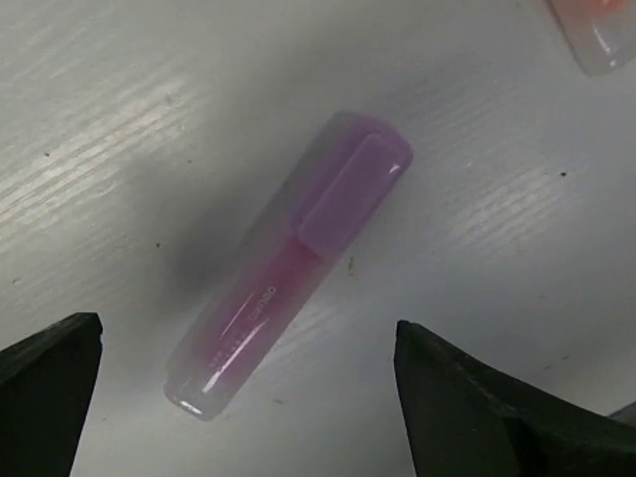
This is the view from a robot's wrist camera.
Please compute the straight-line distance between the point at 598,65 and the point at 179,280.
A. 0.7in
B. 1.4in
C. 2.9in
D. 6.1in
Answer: D
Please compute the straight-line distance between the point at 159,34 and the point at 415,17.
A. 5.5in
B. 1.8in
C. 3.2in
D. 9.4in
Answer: C
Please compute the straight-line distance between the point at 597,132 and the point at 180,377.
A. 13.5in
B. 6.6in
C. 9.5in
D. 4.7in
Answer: B
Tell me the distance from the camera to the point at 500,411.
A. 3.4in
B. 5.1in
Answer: A
